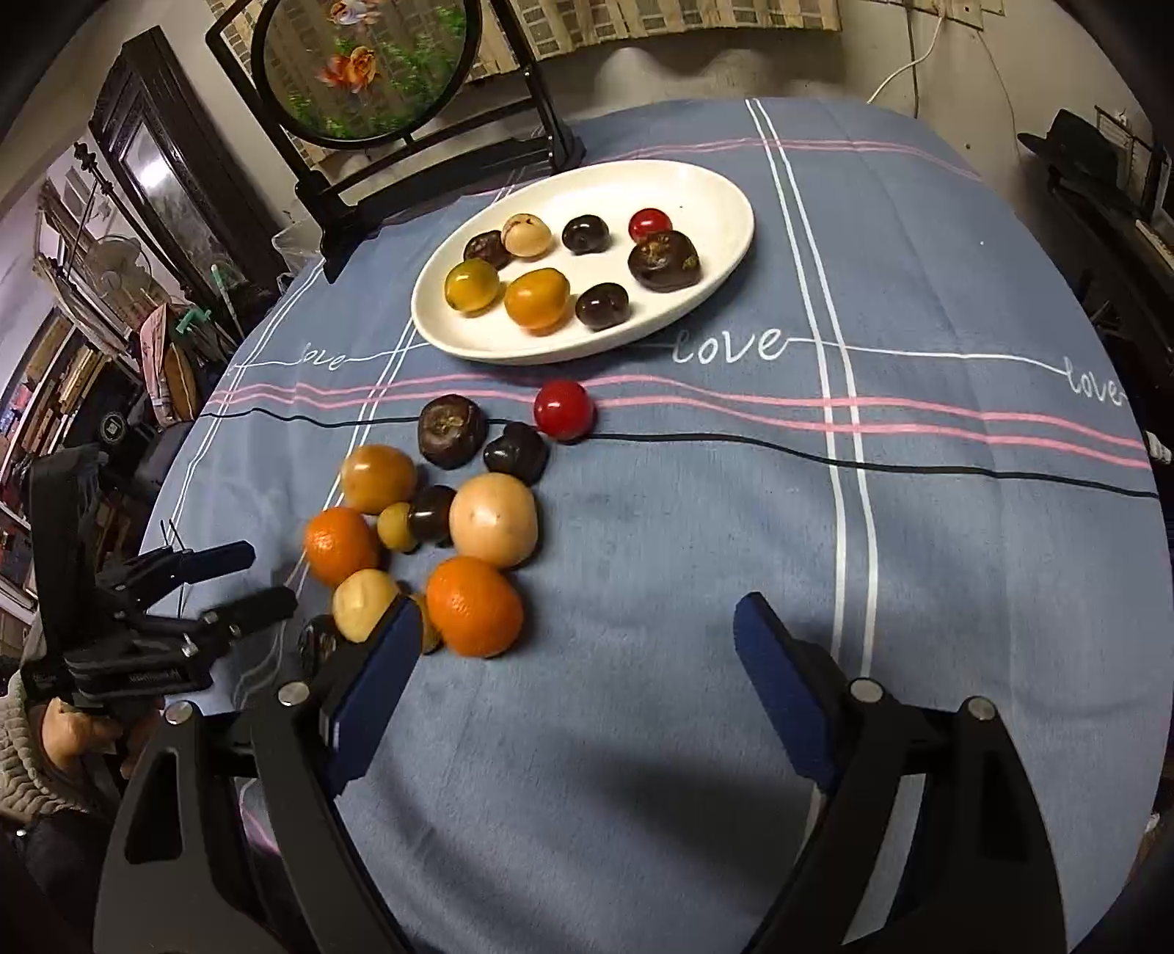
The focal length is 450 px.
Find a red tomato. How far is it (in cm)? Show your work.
Pixel: (564, 412)
Opposite edges: (564, 380), (564, 442)
Span in pixels = 442 - 380 = 62 px
True span: about 3.1 cm
Depth = focal length * true span / span in pixels = 450 * 3.1 / 62 = 22.5 cm
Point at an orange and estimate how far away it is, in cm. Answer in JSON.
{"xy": [475, 607], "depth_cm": 16.6}
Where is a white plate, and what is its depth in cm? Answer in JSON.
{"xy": [703, 203], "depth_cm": 29.2}
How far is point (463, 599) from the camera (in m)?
0.167
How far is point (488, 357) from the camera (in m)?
0.241
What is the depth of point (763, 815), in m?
0.119
